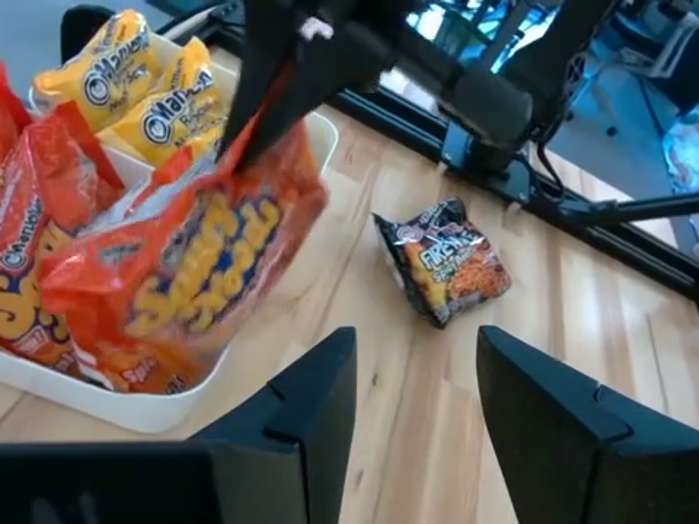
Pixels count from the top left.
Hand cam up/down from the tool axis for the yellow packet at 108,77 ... up
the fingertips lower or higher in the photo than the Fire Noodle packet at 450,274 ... lower
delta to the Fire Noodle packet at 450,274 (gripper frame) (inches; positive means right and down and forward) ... [+2, +4, +12]
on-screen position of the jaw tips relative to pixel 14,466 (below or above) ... above
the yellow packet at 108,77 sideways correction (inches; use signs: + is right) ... -7
